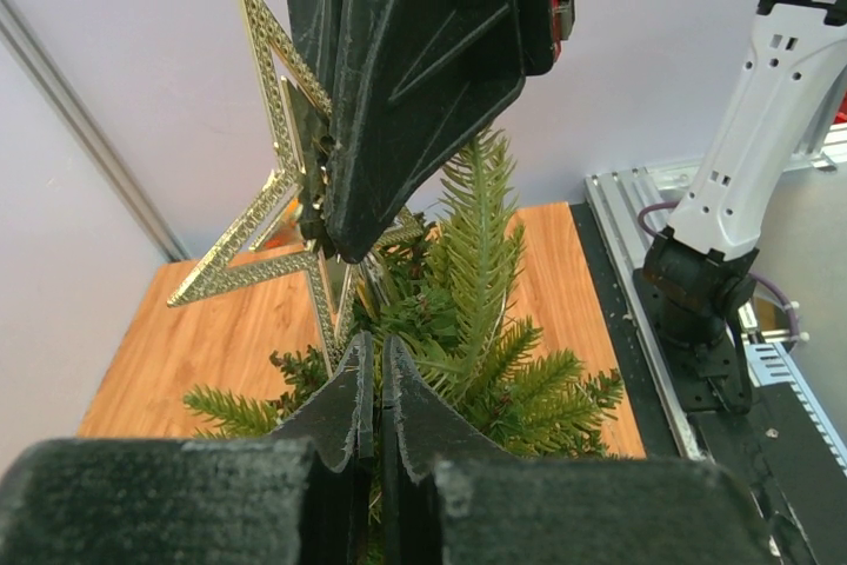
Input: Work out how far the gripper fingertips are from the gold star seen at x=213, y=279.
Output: 2.6 inches.
